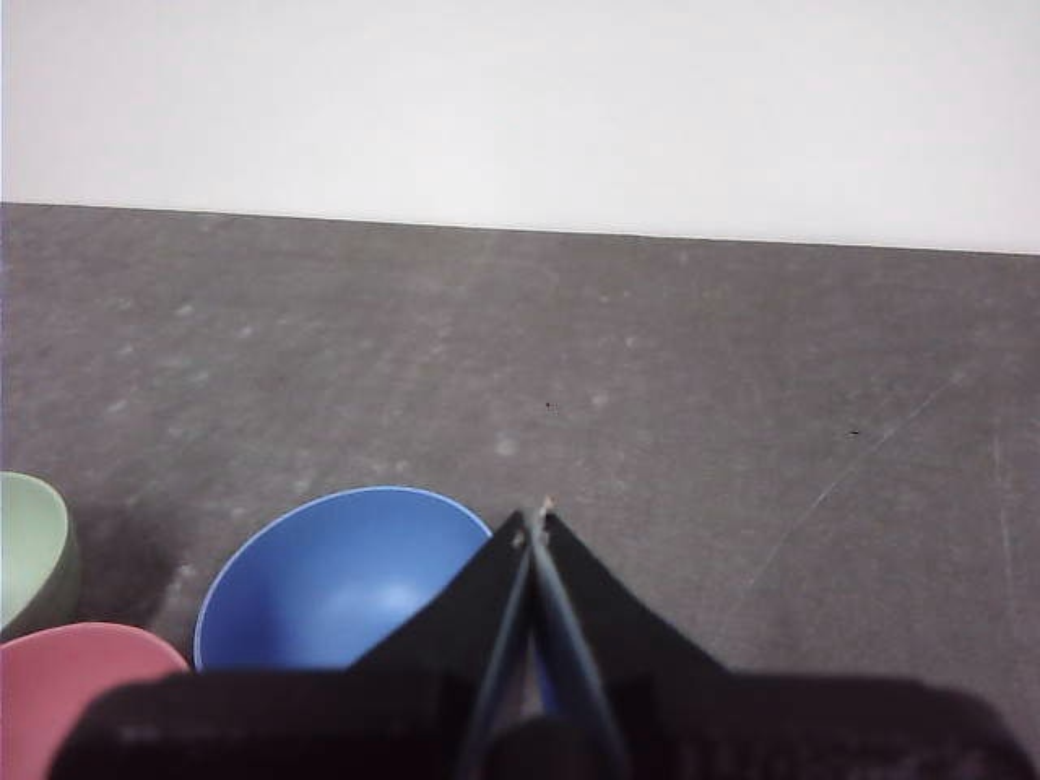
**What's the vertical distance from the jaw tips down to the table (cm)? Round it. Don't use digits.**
Twenty-seven centimetres

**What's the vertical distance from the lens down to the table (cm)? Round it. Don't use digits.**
Thirty-seven centimetres

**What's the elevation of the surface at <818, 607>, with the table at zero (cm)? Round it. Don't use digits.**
Zero centimetres

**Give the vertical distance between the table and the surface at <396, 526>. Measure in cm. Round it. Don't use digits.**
Five centimetres

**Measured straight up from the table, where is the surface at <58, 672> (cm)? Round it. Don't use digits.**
Five centimetres

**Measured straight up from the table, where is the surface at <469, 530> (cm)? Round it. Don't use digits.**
Seven centimetres

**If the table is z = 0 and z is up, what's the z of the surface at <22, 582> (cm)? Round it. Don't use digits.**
Two centimetres

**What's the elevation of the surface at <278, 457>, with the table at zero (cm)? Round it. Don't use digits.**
Zero centimetres

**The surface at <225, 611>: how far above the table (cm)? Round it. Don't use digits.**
Six centimetres

